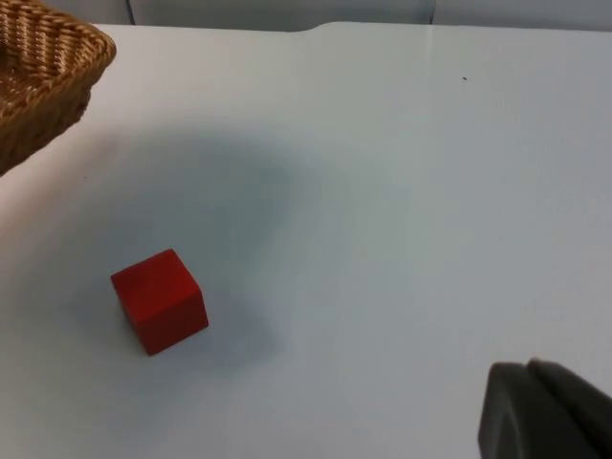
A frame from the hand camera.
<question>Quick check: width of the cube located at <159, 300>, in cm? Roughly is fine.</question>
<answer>5 cm</answer>
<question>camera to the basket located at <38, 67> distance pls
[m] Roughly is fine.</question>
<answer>0.48 m</answer>
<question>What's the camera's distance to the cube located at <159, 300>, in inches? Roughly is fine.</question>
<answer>16 in</answer>
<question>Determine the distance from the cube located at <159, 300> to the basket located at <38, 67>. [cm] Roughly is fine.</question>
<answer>23 cm</answer>
